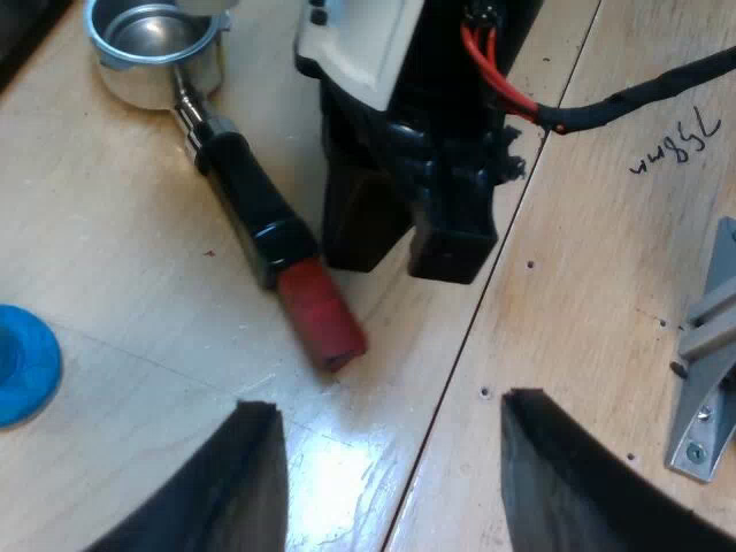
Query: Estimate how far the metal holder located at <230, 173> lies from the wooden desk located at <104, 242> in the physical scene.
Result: 65 millimetres
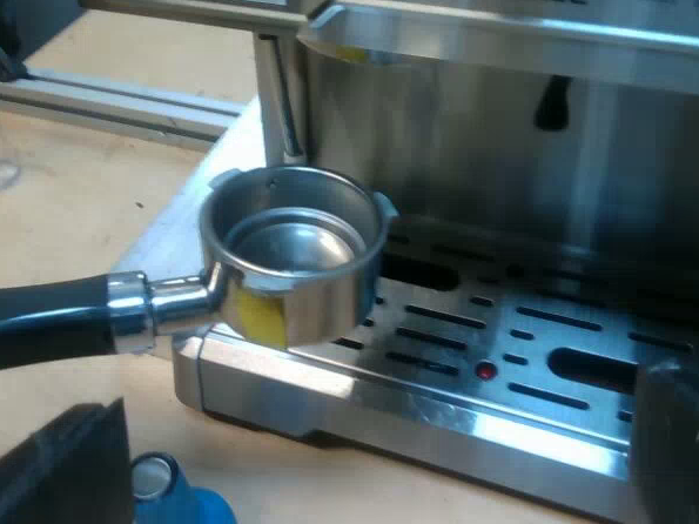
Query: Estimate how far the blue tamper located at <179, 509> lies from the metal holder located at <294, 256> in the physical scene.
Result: 127 millimetres
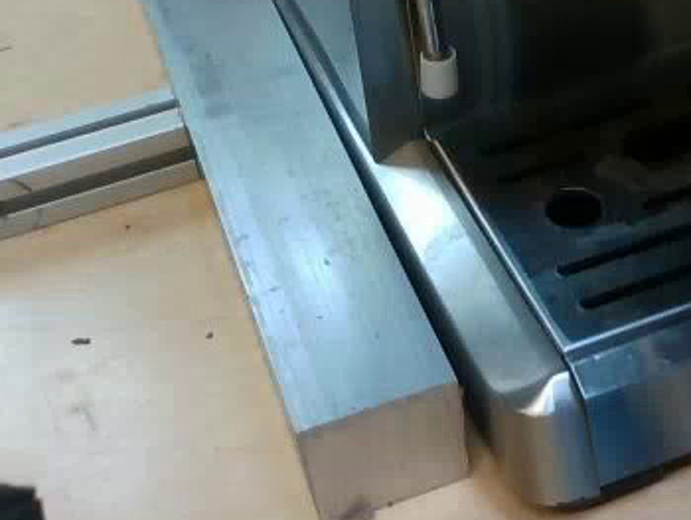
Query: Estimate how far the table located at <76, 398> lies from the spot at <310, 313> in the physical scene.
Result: 108 millimetres
